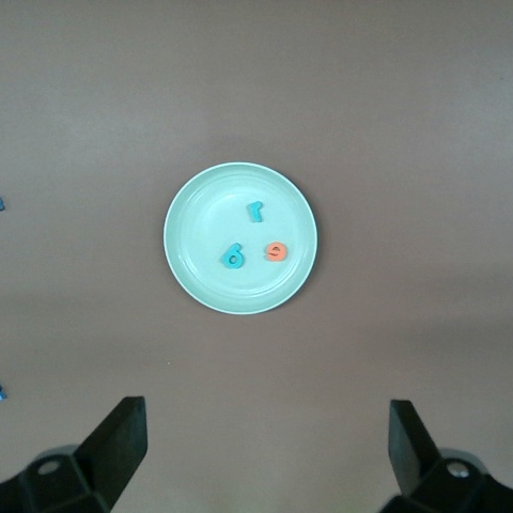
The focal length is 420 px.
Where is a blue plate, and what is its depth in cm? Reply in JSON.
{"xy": [237, 208], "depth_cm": 54.8}
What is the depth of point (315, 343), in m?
0.583
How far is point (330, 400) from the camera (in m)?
0.597
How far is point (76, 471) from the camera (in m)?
0.107
